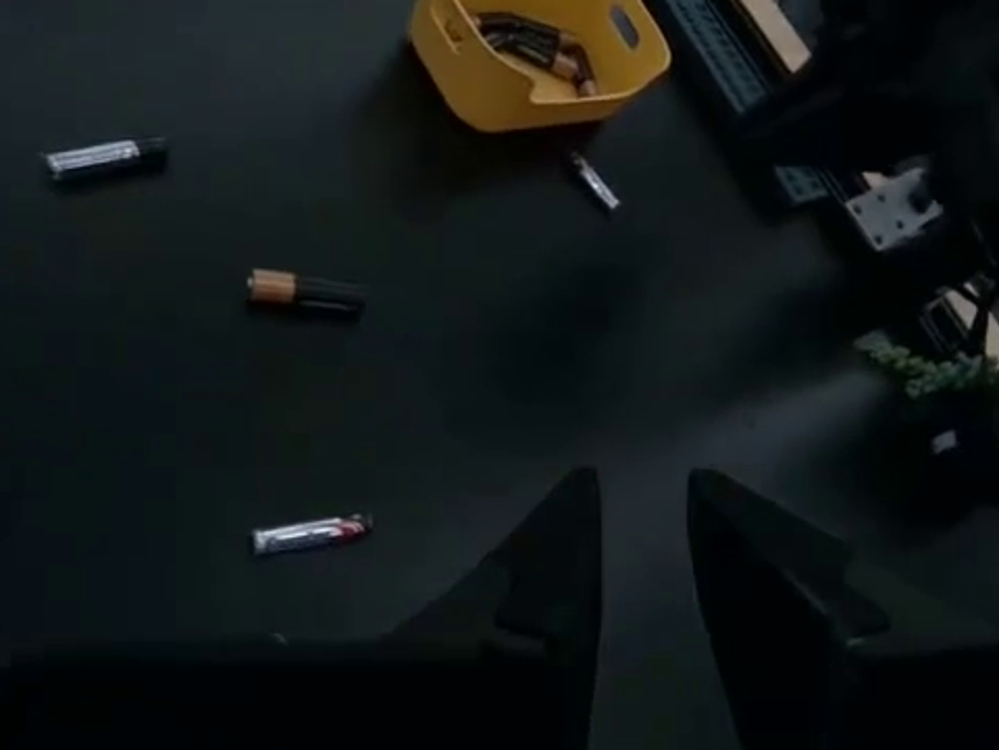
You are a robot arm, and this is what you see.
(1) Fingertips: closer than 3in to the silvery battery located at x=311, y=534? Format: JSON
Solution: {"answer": false}
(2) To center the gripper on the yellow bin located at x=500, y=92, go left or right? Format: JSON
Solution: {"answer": "left"}
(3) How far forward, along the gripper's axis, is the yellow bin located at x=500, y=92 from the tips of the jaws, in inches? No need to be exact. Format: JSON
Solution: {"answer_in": 12}
